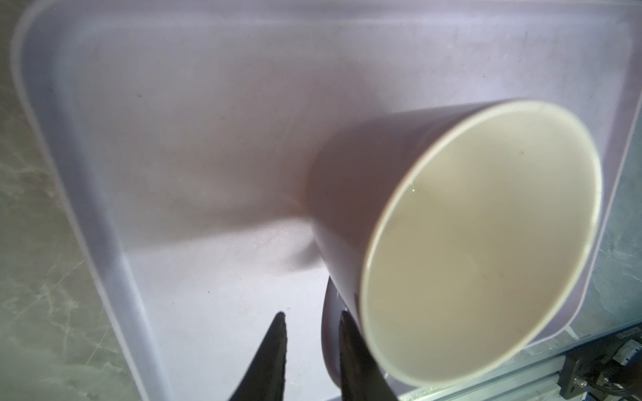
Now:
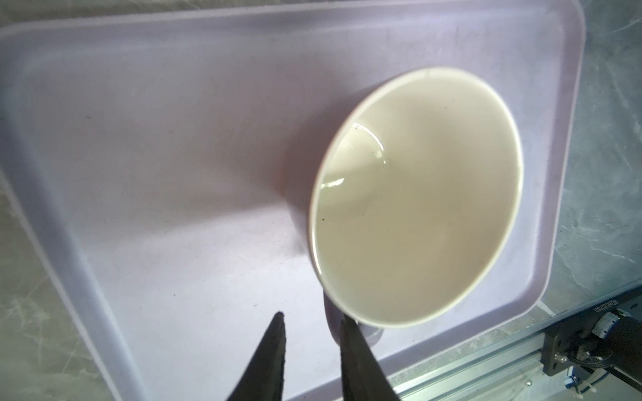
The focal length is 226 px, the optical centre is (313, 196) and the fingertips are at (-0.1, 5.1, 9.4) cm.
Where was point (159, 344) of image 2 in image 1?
[188, 342]
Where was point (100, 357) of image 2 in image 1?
[129, 352]
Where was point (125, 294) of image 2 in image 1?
[159, 290]
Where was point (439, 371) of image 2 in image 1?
[457, 387]
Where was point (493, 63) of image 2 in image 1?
[557, 72]
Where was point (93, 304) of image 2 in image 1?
[127, 298]
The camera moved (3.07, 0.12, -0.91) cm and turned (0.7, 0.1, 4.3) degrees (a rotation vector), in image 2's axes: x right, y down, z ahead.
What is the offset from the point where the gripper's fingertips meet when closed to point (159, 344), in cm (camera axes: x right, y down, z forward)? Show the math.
Match in image 1: (188, 342)
Lens distortion: small
Corrected for the turn = (188, 342) rotated by (-0.7, -0.1, -4.3) degrees = (198, 355)
Shift in x = 198 − 159 = 39 px
Pixels from centre = 198 − 313 = -115 px
Depth = (focal length × move right − pixels from centre × move ahead) ÷ shift = (226 × 3.07 − (-115) × (-0.91)) ÷ 39 = (693.82 − 104.65) ÷ 39 = 589.17 ÷ 39 = 15.1 cm
Right of the camera ≈ -10.3 cm
Down from the camera ≈ 9.3 cm
From the fingertips = (right, down, depth) − fingertips = (-10.3, 9.3, 15.1) − (-0.1, 5.1, 9.4) = (-10.2, 4.2, 5.7) cm
If I closed now, would that point be between the fingertips? no
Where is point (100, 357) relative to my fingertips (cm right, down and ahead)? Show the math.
Match in image 1: (129, 352)
Lens distortion: small
Corrected for the turn = (129, 352) rotated by (-0.7, -0.1, -4.3) degrees = (139, 370)
Shift in x = 139 − 100 = 39 px
Pixels from centre = 139 − 313 = -174 px
Depth = (focal length × move right − pixels from centre × move ahead) ÷ shift = (226 × 3.07 − (-174) × (-0.91)) ÷ 39 = (693.82 − 158.34) ÷ 39 = 535.48 ÷ 39 = 13.7 cm
Right of the camera ≈ -13.0 cm
Down from the camera ≈ 9.2 cm
From the fingertips = (right, down, depth) − fingertips = (-13.0, 9.2, 13.7) − (-0.1, 5.1, 9.4) = (-12.9, 4.1, 4.3) cm
If I closed now, would that point be between the fingertips? no
